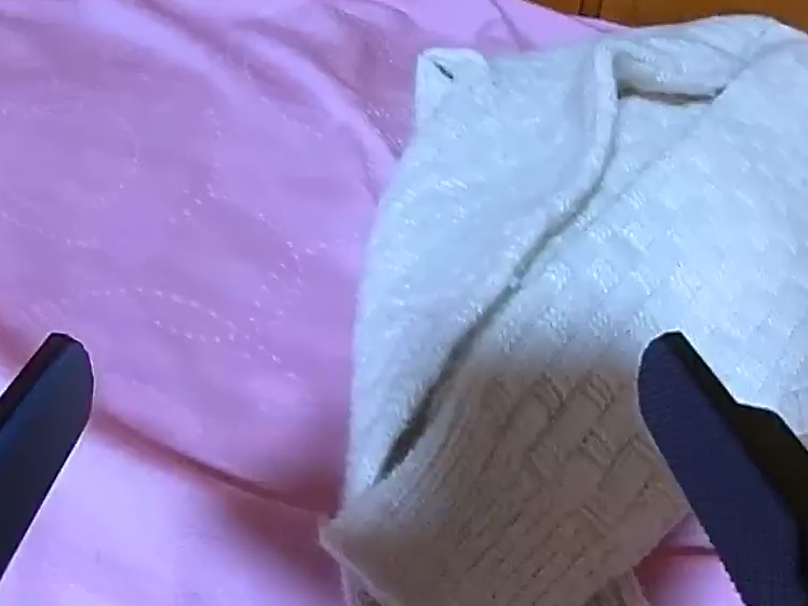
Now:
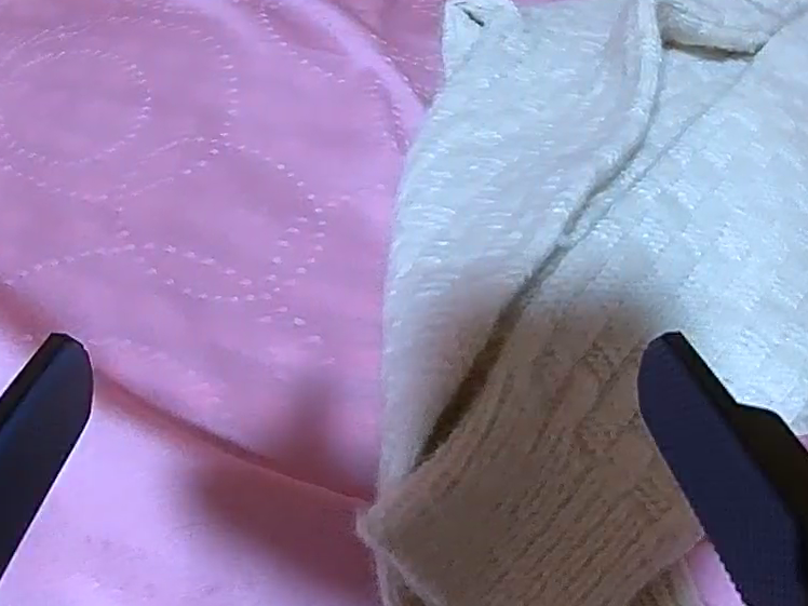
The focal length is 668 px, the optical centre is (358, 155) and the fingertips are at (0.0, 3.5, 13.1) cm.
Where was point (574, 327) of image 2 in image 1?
[523, 360]
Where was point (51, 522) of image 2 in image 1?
[48, 536]
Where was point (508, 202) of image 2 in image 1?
[467, 247]
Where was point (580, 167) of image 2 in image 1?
[534, 214]
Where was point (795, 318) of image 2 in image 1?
[746, 349]
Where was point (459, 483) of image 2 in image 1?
[413, 500]
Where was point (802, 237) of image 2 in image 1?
[755, 272]
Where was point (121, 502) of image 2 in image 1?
[112, 520]
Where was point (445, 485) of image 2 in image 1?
[399, 502]
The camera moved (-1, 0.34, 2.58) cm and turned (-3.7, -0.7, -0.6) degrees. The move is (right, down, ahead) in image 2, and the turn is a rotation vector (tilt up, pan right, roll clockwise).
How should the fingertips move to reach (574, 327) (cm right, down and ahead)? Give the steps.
Match in image 1: (523, 360)
Lens distortion: too large to triangulate
Depth by eye ≈ 21.8 cm
Right of the camera ≈ 7.5 cm
Down from the camera ≈ 6.0 cm
Offset = (right, down, depth) - fingertips = (7.5, 6.0, 21.8) - (0.0, 3.5, 13.1) = (7.5, 2.5, 8.7) cm
Would the fingertips close on that exact spot? no
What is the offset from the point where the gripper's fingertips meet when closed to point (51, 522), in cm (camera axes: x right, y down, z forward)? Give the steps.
Match in image 1: (48, 536)
Lens distortion: too large to triangulate
Depth by eye ≈ 19.9 cm
Right of the camera ≈ -11.3 cm
Down from the camera ≈ 13.5 cm
Offset = (right, down, depth) - fingertips = (-11.3, 13.5, 19.9) - (0.0, 3.5, 13.1) = (-11.3, 10.0, 6.8) cm
Would the fingertips close on that exact spot? no
